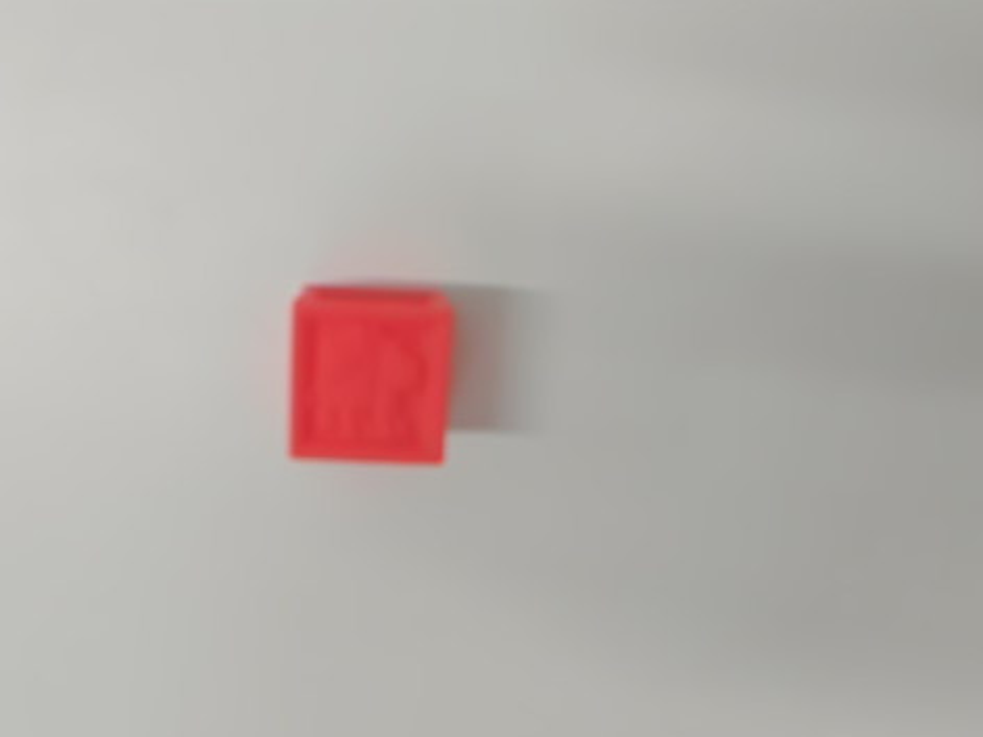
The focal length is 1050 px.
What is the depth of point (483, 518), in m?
0.422
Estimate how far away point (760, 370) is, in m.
0.406
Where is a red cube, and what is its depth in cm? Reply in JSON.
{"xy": [370, 345], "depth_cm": 35.4}
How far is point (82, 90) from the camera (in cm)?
37.9
